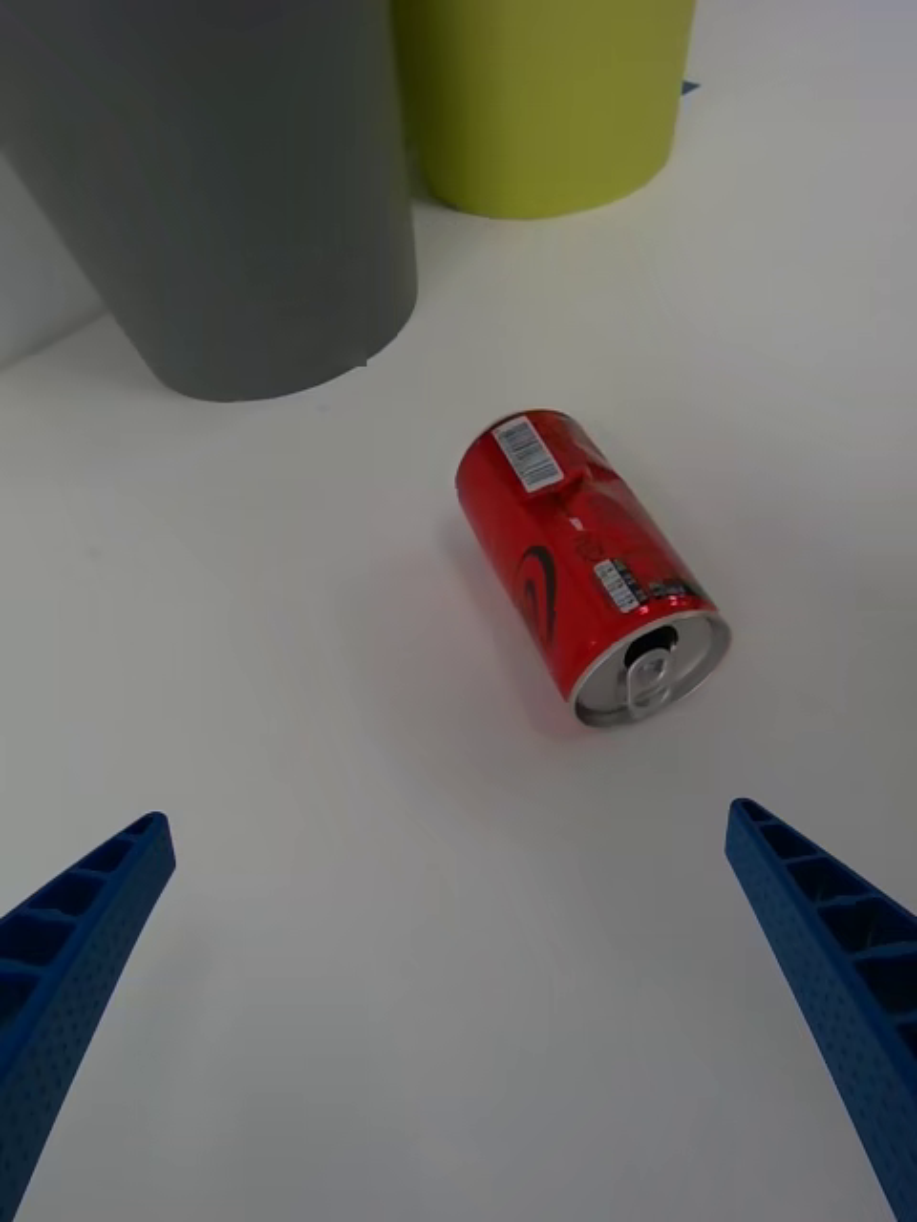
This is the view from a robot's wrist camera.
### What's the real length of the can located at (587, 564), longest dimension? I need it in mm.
That's around 112 mm.

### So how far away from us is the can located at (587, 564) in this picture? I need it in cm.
22.0 cm from the camera.

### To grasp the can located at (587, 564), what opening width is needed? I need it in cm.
Just about 5.1 cm.

